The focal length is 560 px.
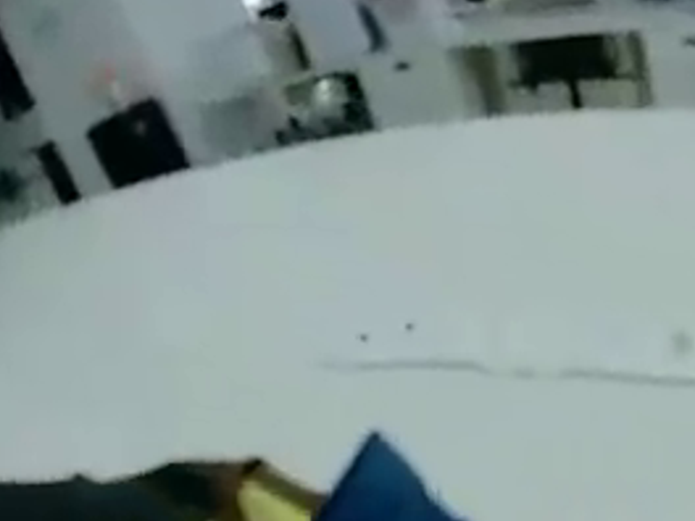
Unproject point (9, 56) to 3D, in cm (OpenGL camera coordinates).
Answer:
(-195.0, 135.3, -274.8)

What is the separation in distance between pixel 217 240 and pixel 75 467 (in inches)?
15.92

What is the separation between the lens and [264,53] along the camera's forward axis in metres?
2.495

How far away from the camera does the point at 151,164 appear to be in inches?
101.33

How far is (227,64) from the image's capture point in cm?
259.5

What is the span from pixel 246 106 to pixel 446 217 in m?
2.676

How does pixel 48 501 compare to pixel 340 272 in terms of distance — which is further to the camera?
pixel 340 272

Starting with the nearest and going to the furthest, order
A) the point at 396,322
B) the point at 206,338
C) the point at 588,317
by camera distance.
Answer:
the point at 588,317, the point at 396,322, the point at 206,338

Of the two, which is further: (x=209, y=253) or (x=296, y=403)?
(x=209, y=253)

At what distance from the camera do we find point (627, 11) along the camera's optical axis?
2.261 m

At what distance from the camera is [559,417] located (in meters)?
0.298

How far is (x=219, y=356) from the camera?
458 millimetres

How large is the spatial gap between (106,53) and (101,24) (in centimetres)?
16.4

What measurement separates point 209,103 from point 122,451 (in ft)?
8.881

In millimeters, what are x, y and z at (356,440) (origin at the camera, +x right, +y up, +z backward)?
(7, -109, -325)

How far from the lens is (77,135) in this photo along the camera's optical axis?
286.7cm

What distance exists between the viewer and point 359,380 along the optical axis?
38.1 centimetres

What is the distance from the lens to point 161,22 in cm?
258.0

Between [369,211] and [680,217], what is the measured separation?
351 mm

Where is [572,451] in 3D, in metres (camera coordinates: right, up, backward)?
(0.127, -0.098, -0.273)

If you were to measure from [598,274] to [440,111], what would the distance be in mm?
1942

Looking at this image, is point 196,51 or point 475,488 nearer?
point 475,488

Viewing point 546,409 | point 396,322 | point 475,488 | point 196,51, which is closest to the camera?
point 475,488
